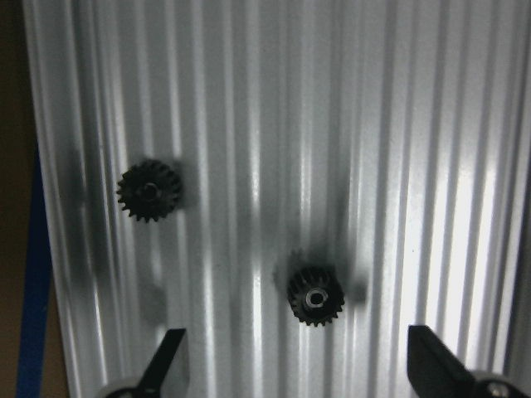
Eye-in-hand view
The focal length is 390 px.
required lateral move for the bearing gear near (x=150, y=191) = left
